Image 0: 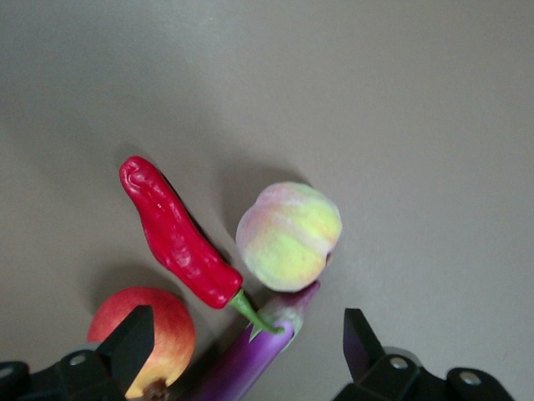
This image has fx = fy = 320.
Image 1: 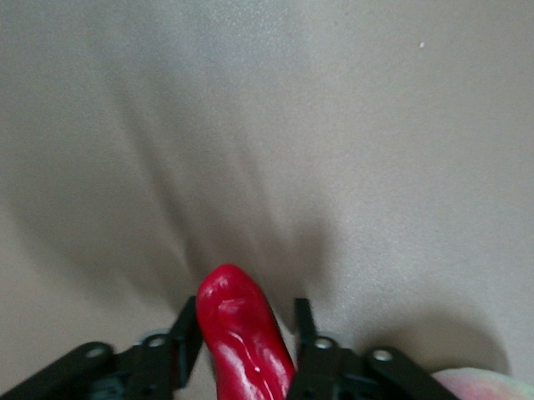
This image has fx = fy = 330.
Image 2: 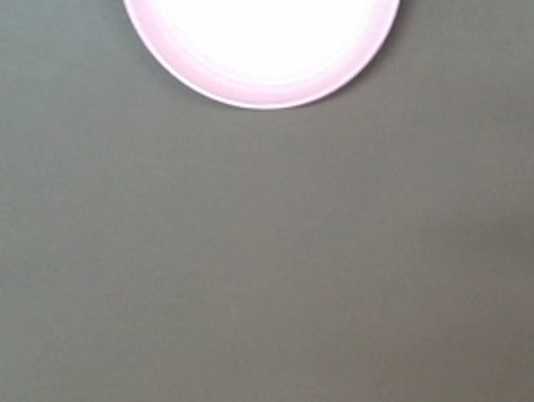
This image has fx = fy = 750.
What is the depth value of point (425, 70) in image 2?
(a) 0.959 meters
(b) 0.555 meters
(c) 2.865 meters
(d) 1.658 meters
(b) 0.555 meters
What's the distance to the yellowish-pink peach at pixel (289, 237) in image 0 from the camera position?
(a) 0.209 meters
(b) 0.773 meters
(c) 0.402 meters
(a) 0.209 meters
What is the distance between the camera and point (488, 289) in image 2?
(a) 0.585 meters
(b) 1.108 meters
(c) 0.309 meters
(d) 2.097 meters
(a) 0.585 meters
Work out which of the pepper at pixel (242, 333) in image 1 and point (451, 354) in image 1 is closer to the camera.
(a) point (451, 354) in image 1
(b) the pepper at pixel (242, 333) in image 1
(b) the pepper at pixel (242, 333) in image 1
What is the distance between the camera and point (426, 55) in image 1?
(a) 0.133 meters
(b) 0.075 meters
(a) 0.133 meters
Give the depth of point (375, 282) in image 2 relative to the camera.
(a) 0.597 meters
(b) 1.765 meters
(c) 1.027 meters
(a) 0.597 meters
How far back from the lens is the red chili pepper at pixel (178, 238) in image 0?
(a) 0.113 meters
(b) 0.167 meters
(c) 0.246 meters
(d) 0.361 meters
(c) 0.246 meters
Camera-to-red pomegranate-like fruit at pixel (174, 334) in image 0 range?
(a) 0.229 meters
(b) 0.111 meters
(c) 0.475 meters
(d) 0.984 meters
(a) 0.229 meters
